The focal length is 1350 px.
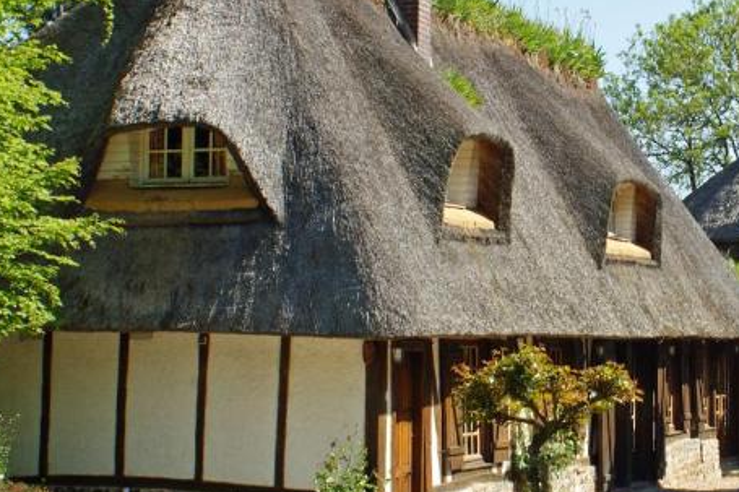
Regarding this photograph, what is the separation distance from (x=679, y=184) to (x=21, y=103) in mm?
36879

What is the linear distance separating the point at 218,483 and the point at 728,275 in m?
11.5

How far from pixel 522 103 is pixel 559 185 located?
1964 mm

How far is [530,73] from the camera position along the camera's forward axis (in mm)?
22103

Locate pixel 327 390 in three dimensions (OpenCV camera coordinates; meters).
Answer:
(-0.44, 1.55, 14.67)

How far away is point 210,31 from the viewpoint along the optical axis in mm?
16002

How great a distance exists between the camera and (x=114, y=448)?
16.0 meters

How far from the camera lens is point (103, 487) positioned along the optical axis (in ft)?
52.0

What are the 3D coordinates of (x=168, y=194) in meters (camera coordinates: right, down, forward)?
(-2.25, -0.59, 15.68)

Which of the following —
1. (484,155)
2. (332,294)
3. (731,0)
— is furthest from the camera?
(731,0)

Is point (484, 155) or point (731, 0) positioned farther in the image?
point (731, 0)

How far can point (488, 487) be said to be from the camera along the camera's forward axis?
16263mm

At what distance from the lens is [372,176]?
1488cm

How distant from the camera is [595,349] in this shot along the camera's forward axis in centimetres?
1897

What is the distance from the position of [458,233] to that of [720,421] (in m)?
11.3

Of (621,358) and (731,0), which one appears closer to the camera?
(621,358)

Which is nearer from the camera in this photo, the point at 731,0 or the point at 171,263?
the point at 171,263

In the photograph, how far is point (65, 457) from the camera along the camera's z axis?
16.2 m

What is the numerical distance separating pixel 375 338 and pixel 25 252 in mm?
4620

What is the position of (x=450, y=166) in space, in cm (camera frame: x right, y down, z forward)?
(93, -91, 1546)

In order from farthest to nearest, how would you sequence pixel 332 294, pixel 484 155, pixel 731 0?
pixel 731 0
pixel 484 155
pixel 332 294

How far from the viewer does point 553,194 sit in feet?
61.3

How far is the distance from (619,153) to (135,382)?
32.5ft
